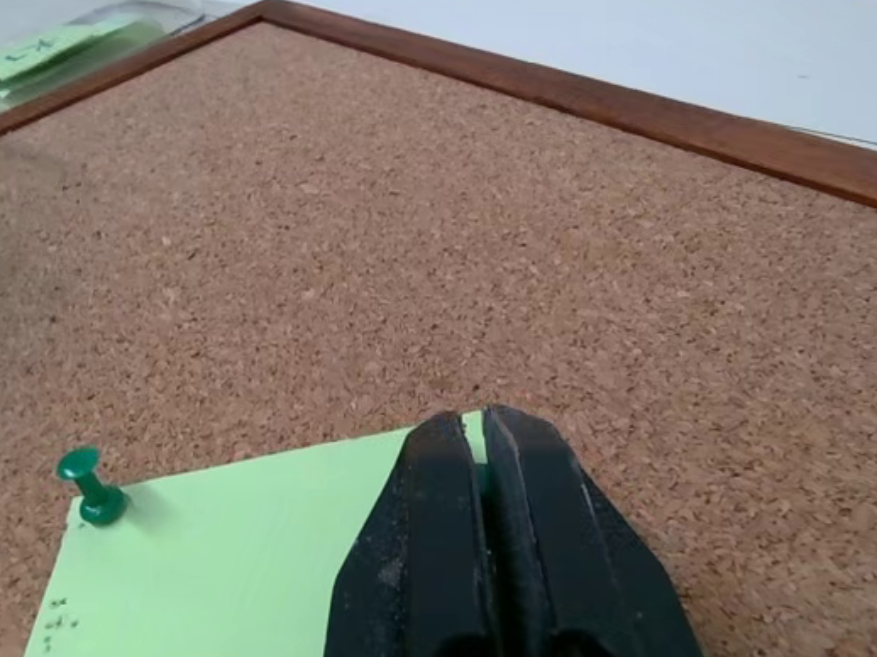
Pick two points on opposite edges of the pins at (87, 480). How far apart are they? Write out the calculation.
True size ≈ 1.5 cm
Endpoints: (69, 451), (115, 523)
Apparent size = sqrt((115 - 69)^2 + (523 - 451)^2) = 85 px
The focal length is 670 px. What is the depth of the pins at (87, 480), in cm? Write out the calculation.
Distance = focal length * true size / apparent size = 670 * 1.5 / 85 = 11.8 cm
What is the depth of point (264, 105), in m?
0.23
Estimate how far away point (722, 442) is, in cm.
10.8
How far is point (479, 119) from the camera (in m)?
0.20
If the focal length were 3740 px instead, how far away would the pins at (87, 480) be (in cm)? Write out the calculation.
Distance = focal length * true size / apparent size = 3740 * 1.5 / 85 = 66.0 cm
